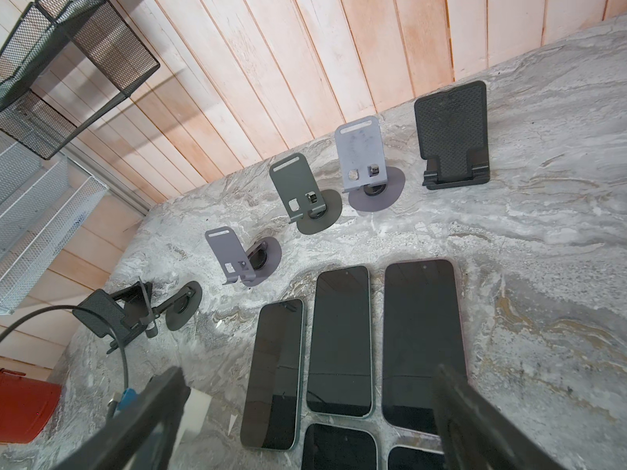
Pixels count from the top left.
Is point (405, 21) or is point (125, 435) the farther one from the camera? Tell me briefly.
Point (405, 21) is the farther one.
Is point (618, 455) or is point (81, 163) the farther one from the camera? Tell me briefly.
Point (81, 163) is the farther one.
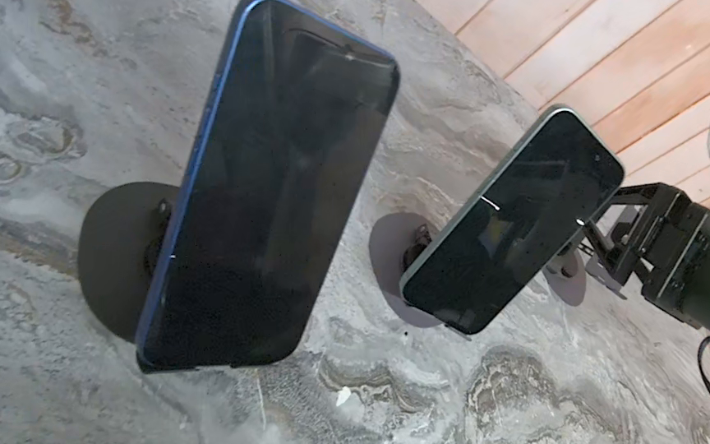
Is point (471, 54) or is point (380, 191) the farther one from the camera? Tell me briefly.
Point (471, 54) is the farther one.
Is point (375, 166) or is point (668, 238) the farther one from the camera? Tell me briefly.
Point (375, 166) is the farther one.
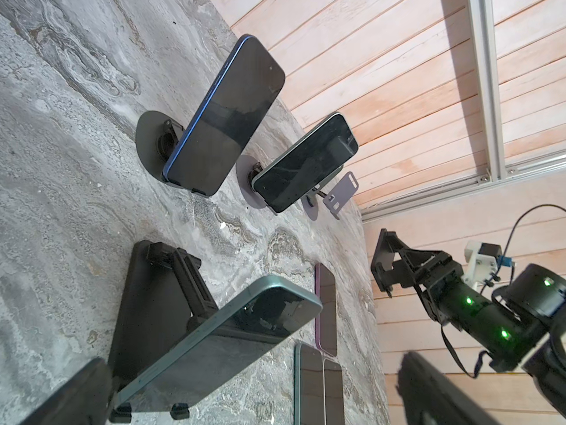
Is point (226, 379) or is point (95, 378) the farther one from the camera? Tell me briefly.
Point (226, 379) is the farther one.
Is point (492, 83) or is point (526, 274) the farther one from the camera? Tell me briefly.
Point (492, 83) is the farther one.
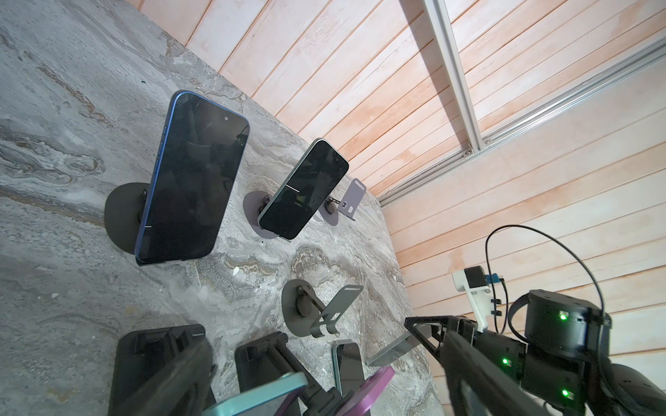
Is point (325, 338) or is point (520, 86) the farther one from the camera? Tell me briefly.
Point (520, 86) is the farther one.
Is point (354, 248) or is point (476, 302) the farther one from the camera? Tell me briefly.
Point (354, 248) is the farther one.
